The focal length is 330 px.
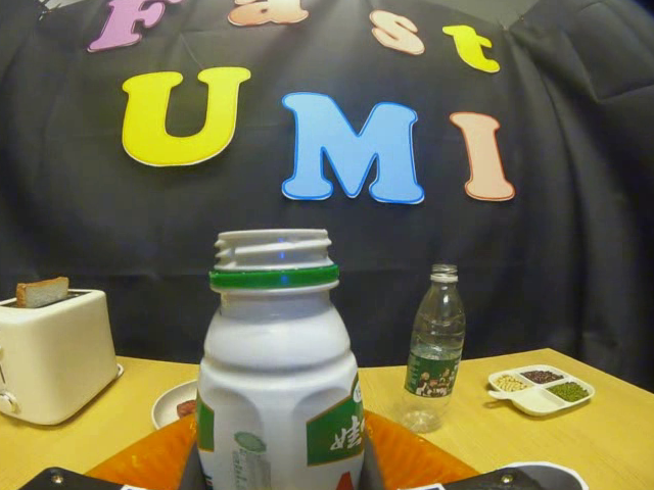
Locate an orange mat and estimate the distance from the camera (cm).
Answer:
(417, 460), 8.5 cm

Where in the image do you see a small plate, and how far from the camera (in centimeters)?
(172, 401), 30.9 centimeters

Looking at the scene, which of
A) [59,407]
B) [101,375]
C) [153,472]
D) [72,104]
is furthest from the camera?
[72,104]

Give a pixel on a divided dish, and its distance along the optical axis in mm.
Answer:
(540, 389), 382 mm

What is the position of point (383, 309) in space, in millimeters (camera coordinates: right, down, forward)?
(133, 168, 751)

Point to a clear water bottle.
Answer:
(435, 347)

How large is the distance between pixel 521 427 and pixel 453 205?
605 millimetres

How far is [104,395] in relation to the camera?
346 mm

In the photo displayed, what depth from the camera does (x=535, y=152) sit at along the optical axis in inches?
31.03

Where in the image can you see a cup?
[557, 478]

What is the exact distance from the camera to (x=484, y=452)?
25.5cm

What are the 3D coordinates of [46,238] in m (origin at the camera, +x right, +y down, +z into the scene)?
(-0.641, -0.040, 0.578)

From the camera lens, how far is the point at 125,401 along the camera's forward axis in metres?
0.34

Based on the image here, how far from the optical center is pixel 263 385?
0.259ft

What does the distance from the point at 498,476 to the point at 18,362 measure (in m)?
0.40

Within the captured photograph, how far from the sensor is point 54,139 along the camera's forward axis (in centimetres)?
58.4

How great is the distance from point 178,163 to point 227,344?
0.71 m

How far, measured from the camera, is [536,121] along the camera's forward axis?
78.4cm

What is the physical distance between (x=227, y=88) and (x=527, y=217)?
2.817 ft

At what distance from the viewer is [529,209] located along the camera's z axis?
0.80 meters

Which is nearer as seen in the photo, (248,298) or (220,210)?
(248,298)

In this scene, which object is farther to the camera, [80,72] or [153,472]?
[80,72]

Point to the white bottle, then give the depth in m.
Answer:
[279,410], 0.077 m
